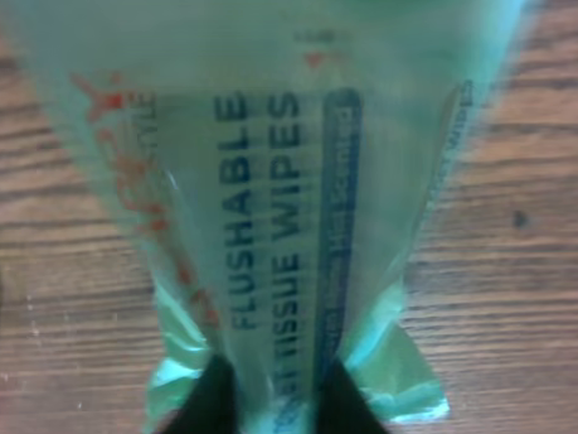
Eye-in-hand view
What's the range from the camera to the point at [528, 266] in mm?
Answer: 116mm
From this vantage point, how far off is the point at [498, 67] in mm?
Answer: 89mm
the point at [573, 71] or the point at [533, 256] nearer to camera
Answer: the point at [573, 71]
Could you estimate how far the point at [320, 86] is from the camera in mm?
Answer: 91mm
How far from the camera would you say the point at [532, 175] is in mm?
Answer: 102mm
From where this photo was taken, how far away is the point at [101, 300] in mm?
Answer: 120mm
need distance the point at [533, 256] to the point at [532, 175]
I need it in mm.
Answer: 26mm
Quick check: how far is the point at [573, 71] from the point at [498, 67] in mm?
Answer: 17mm
